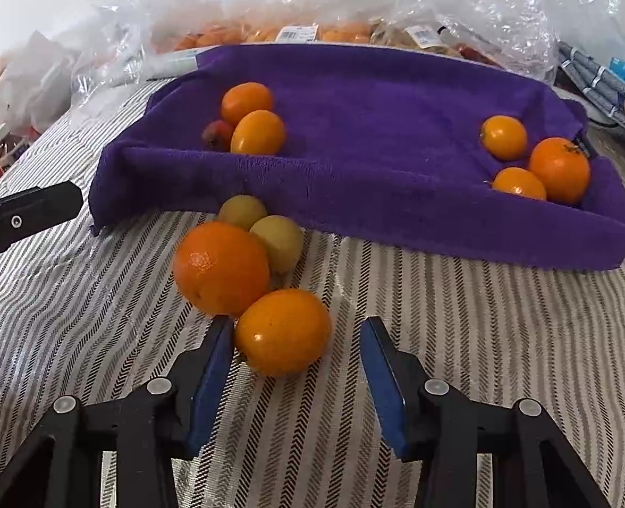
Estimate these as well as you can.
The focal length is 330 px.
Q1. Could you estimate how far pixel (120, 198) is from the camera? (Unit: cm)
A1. Close to 17.3 centimetres.

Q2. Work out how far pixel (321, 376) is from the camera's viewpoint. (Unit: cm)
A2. 12.4 centimetres from the camera.

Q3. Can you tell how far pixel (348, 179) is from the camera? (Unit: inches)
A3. It's 5.7 inches away.

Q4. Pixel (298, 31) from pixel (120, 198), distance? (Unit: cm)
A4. It comes to 30.8 centimetres.

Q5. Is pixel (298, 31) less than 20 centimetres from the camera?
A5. No

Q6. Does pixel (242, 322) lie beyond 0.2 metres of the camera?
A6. No

